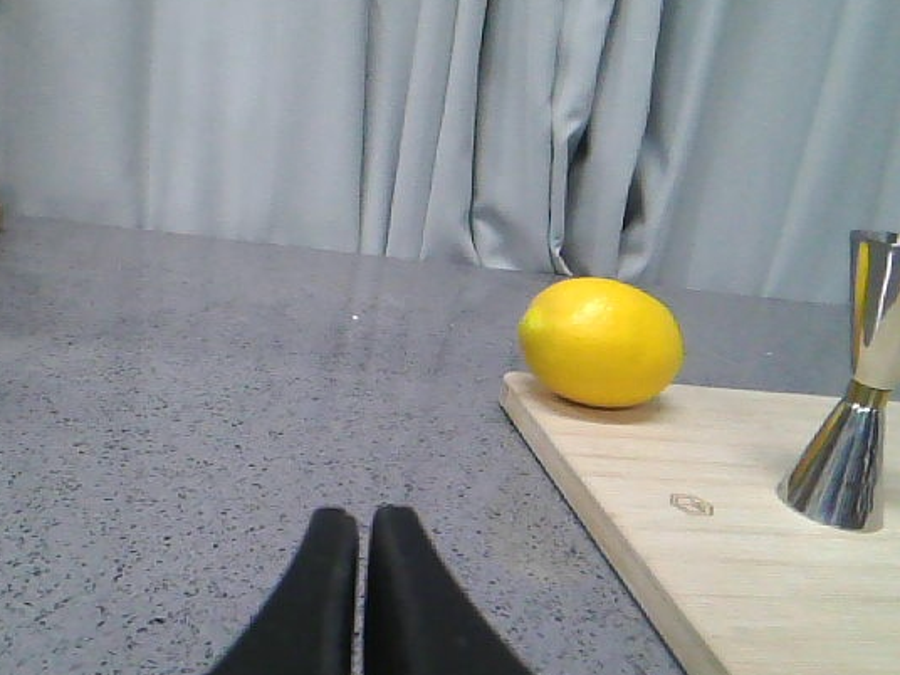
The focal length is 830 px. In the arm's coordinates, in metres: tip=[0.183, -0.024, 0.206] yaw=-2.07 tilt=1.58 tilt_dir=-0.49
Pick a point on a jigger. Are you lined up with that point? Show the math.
Jigger: pixel (852, 434)
Spot straight below the gripper: below the picture
Offset right in the picture ≈ 0.208 m
Offset up in the picture ≈ 0.202 m
Picture right, in the arm's axes = (cos(yaw), sin(yaw)) = (cos(-2.07), sin(-2.07)) = (-0.479, -0.878)
Picture up, in the arm's axes = (-sin(yaw), cos(yaw)) = (0.878, -0.479)
Move = offset right * picture right + offset up * picture up = 0.208 * (-0.479, -0.878) + 0.202 * (0.878, -0.479) = (0.078, -0.279) m
Goal = tip + move = (0.183, -0.024) + (0.078, -0.279) = (0.261, -0.303) m
Length of the move = sqrt(0.078^2 + (-0.279)^2) = 0.290 m
Lined up (within 0.02 m)? 0.290 >= 0.02, so no
